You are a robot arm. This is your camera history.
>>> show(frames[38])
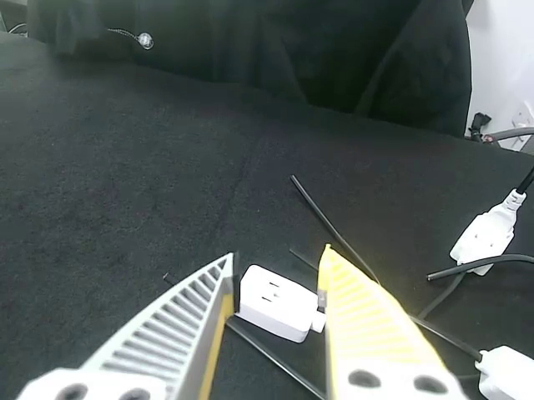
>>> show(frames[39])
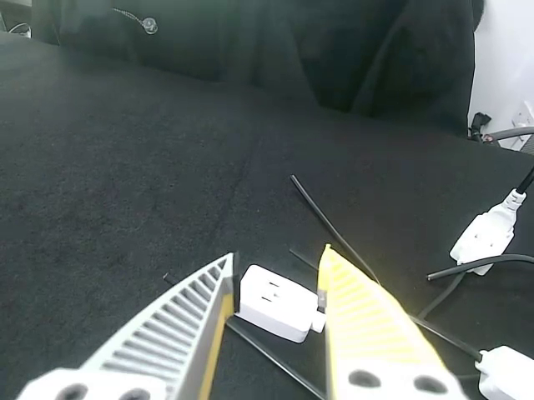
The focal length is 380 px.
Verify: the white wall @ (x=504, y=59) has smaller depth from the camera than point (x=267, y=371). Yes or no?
No.

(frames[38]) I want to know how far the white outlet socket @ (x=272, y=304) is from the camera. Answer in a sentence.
In camera coordinates, the white outlet socket @ (x=272, y=304) has a depth of 0.225 m.

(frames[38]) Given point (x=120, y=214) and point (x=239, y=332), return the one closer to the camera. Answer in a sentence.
When point (x=120, y=214) and point (x=239, y=332) are compared by distance to the camera, the closer is point (x=239, y=332).

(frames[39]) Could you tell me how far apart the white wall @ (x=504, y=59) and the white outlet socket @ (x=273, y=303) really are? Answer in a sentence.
The direct distance between the white wall @ (x=504, y=59) and the white outlet socket @ (x=273, y=303) works out to 1.538 m.

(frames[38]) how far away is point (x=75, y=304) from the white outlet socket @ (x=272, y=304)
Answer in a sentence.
A string stretched from the white outlet socket @ (x=272, y=304) to point (x=75, y=304) would measure 0.120 m.

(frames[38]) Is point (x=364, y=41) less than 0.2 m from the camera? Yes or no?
No.

